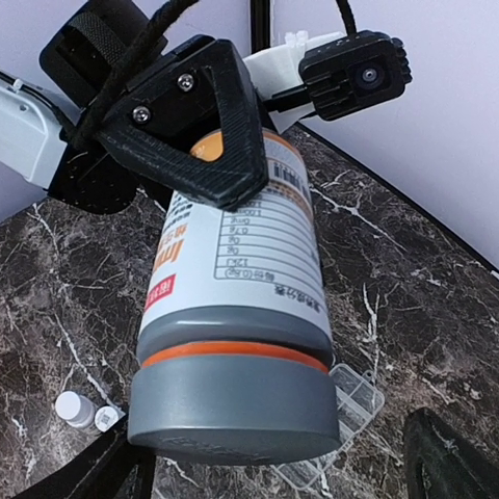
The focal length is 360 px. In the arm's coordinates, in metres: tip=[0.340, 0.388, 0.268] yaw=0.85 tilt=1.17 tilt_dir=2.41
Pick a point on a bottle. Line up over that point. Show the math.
Bottle: at (233, 387)
Where the gripper would land: (279, 431)
Offset right in the picture ≈ -0.010 m
Offset up in the picture ≈ 0.001 m
Picture right, in the arm's axes = (cos(yaw), sin(yaw)) = (cos(0.85), sin(0.85)) = (0.660, 0.751)
Picture up, in the arm's axes = (-sin(yaw), cos(yaw)) = (-0.751, 0.660)
Move = offset right × picture right + offset up × picture up = -0.010 × (0.660, 0.751) + 0.001 × (-0.751, 0.660) = (-0.007, -0.007) m
New position = tip + move = (0.340, 0.388) + (-0.007, -0.007) = (0.333, 0.381) m
Length of the move = √((-0.007)² + (-0.007)²) = 0.010 m
Lined up already (within 0.02 m)? 0.010 < 0.02, so yes
